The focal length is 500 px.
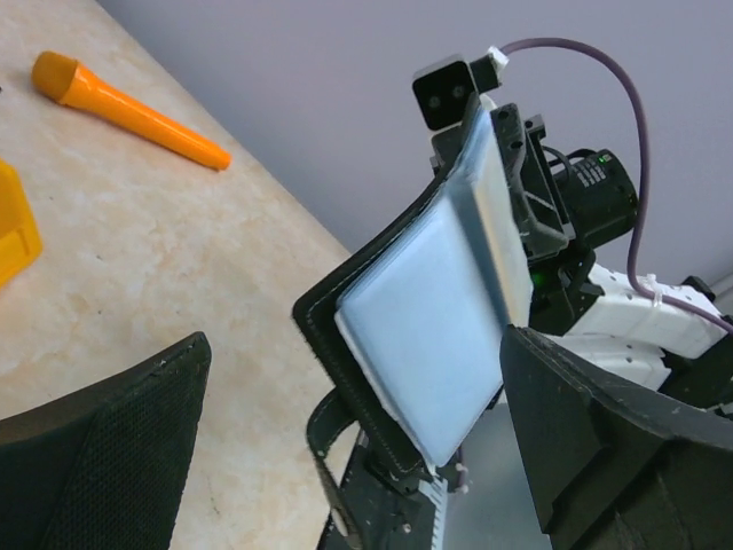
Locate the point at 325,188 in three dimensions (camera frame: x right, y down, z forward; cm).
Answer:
(-6.8, -14.3, 82.2)

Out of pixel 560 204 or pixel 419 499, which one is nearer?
pixel 560 204

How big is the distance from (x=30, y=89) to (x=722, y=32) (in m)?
0.813

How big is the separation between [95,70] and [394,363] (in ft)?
2.076

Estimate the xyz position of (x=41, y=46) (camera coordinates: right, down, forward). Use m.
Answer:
(-0.380, -0.267, 0.569)

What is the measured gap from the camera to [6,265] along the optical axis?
1.091ft

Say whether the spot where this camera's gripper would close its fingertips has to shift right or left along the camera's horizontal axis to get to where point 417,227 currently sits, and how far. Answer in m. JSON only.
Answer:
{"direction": "right", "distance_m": 0.019}

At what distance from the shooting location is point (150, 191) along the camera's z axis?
1.775ft

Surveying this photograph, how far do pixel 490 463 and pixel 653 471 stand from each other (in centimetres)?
65.6

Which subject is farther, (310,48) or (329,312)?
(310,48)

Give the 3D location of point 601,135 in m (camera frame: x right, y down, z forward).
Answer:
(0.331, -0.196, 0.695)

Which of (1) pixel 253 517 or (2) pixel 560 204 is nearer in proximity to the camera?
(2) pixel 560 204

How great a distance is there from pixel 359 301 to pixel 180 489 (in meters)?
0.071

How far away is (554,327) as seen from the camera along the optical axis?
0.430m

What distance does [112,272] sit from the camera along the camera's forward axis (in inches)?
17.20

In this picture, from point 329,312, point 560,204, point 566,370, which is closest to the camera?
point 566,370

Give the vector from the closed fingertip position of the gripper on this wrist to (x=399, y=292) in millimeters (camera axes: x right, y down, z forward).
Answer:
(12, -13, 16)

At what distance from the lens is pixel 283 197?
75.2 centimetres

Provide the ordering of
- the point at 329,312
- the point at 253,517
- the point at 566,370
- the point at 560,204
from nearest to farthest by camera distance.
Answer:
1. the point at 566,370
2. the point at 329,312
3. the point at 560,204
4. the point at 253,517

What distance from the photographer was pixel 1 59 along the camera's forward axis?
20.01 inches

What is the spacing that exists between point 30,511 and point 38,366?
1.088 feet

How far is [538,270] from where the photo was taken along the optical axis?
1.376 feet

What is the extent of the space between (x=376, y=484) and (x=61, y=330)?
12.60 inches

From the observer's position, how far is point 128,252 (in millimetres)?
464

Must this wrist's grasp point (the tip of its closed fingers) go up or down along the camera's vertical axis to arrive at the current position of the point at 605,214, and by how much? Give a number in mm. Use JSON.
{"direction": "up", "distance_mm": 65}

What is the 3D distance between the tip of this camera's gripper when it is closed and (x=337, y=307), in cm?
1.3

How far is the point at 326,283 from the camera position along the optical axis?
15.5 cm
